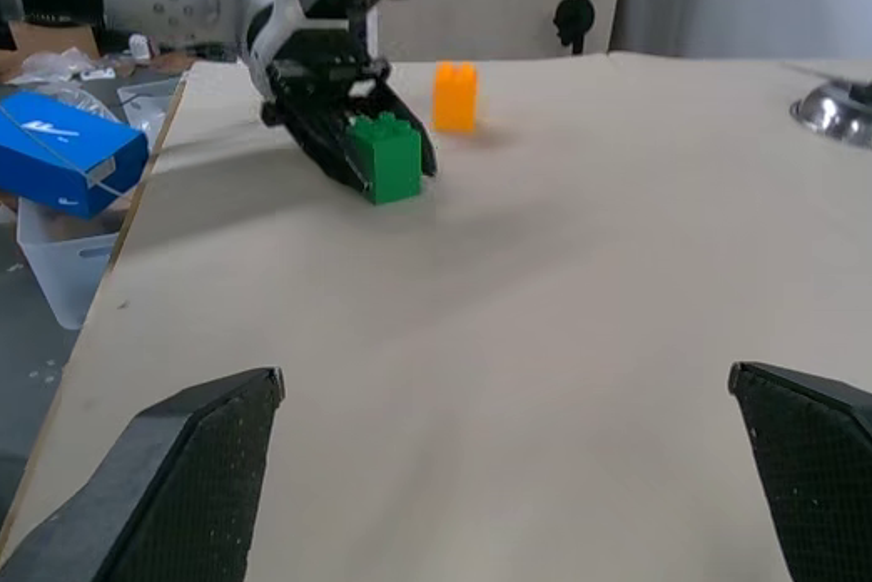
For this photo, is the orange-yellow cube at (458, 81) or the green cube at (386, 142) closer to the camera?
Looks like the green cube.
